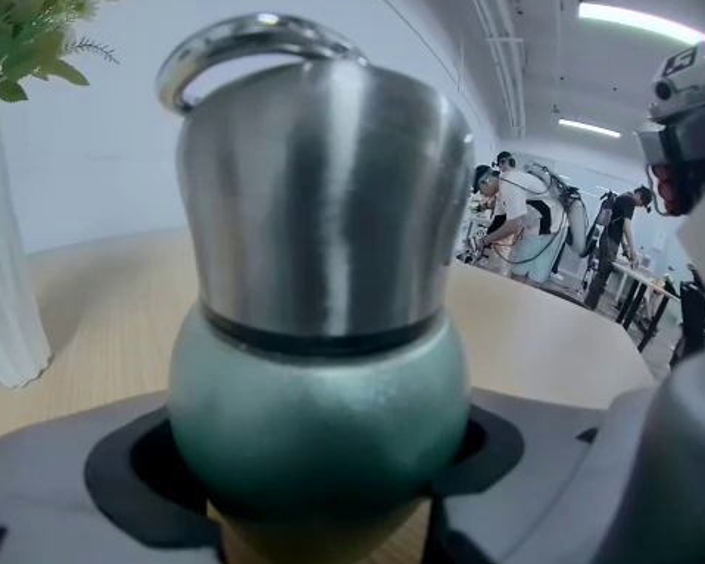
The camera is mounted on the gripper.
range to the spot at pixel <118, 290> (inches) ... 7.8
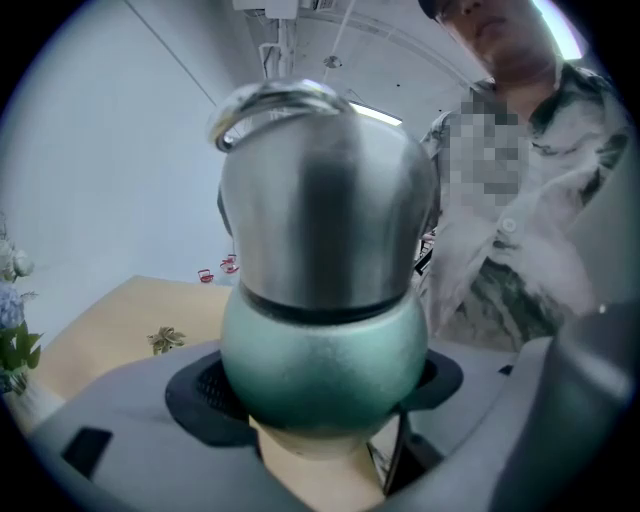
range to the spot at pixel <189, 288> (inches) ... 22.1
